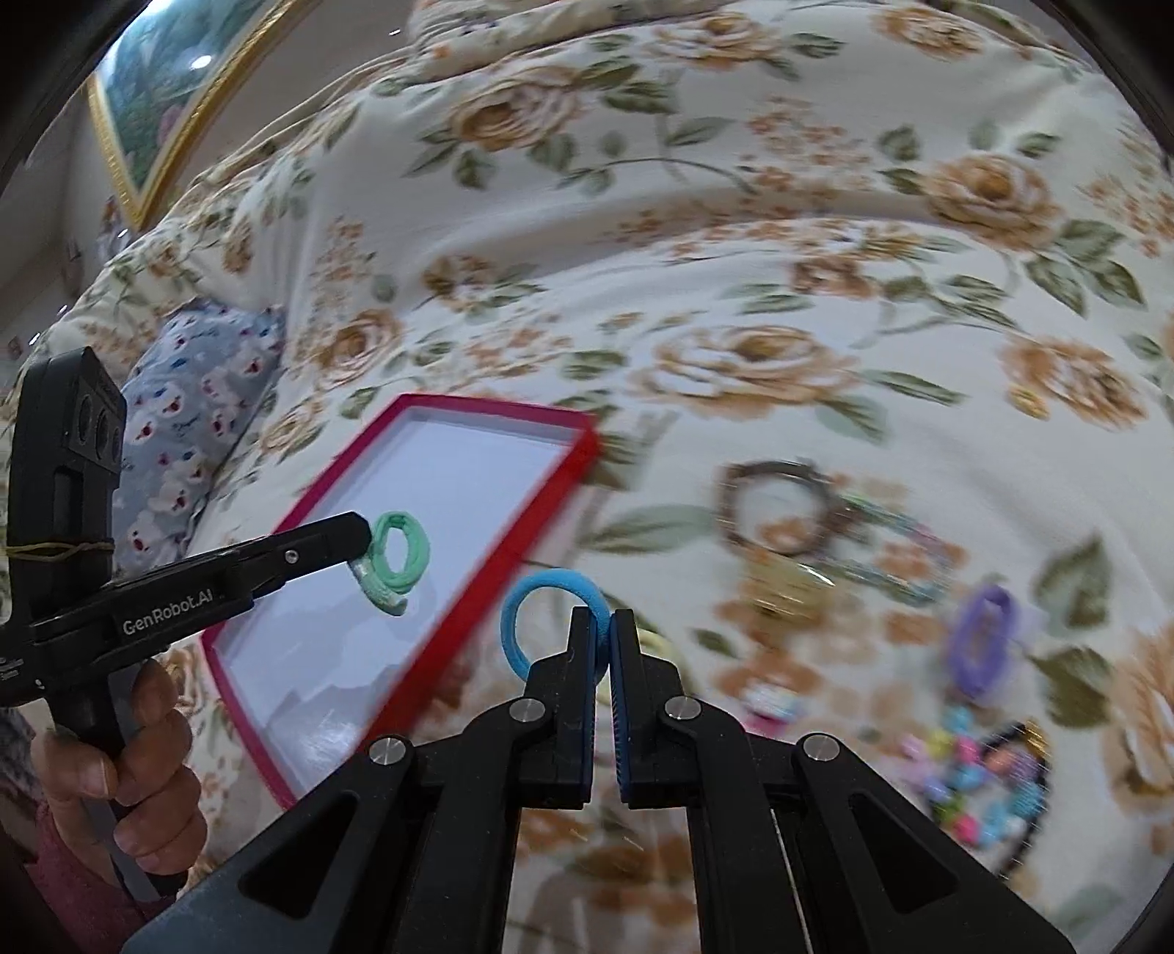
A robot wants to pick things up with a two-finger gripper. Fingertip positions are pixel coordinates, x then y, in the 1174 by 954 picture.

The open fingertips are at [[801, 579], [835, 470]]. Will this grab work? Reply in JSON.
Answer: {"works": false, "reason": "finger_hits_object"}

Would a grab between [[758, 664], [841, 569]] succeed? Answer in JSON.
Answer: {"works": true}

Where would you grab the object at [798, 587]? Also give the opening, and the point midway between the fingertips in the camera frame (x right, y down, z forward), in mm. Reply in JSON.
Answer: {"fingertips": [[758, 644], [803, 561]], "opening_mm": 45, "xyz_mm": [80, 42, 179]}

